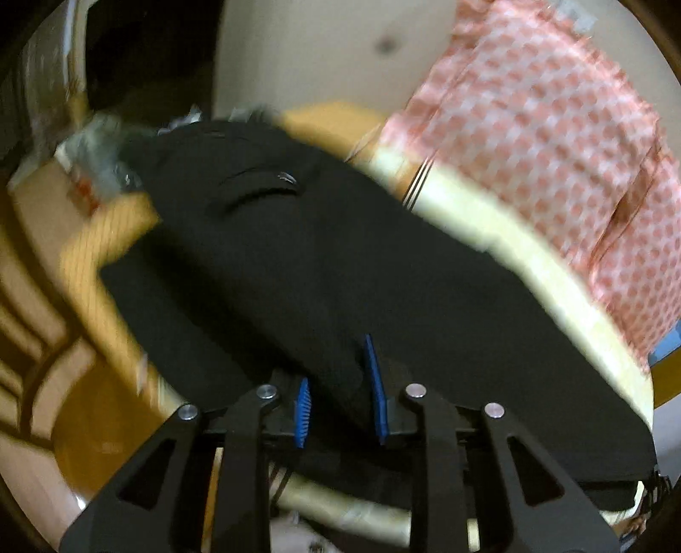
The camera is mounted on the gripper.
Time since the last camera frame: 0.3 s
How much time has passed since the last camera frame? It has been 0.3 s since the last camera frame.
What's the spatial distance between the cream bedspread near (532,264) and the spot at (460,430)? Use a full sentence. The Euclidean distance from the cream bedspread near (532,264) to the spot at (460,430) measures 34.3 cm.
Depth to the cream bedspread near (532,264), please. Use a full sentence. In camera coordinates, the cream bedspread near (532,264) has a depth of 29.9 cm.
Estimate depth: the spot at (495,410). Use a full sentence. The photo places the spot at (495,410) at a depth of 6.2 cm.
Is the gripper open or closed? The gripper is open, with a gap between its two jaws.
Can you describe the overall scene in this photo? A gripper is positioned over a dark garment spread across a bed or similar padded surface with a cream and yellow striped cover. A pink patterned pillow with a ruffled edge lies at the upper right. Brown wooden furniture stands on the left, near what looks like clear plastic.
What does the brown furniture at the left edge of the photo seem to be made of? Wood
